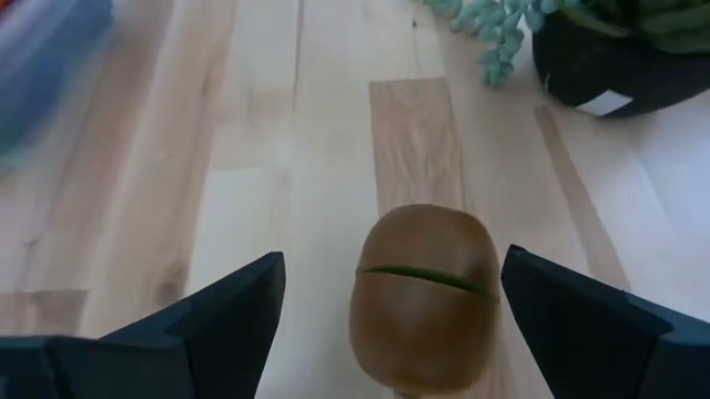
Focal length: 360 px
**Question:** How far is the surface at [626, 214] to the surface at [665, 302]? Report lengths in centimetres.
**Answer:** 4.1 centimeters

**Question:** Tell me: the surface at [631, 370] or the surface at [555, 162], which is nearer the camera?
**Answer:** the surface at [631, 370]

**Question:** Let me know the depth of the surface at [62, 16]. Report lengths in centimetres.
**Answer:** 18.8 centimeters

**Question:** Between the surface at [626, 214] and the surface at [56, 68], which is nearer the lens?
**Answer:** the surface at [626, 214]

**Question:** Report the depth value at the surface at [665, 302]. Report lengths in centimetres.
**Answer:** 14.8 centimeters

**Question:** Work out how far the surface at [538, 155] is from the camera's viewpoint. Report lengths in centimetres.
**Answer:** 18.4 centimeters

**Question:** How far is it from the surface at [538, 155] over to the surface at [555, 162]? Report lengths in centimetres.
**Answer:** 0.9 centimeters

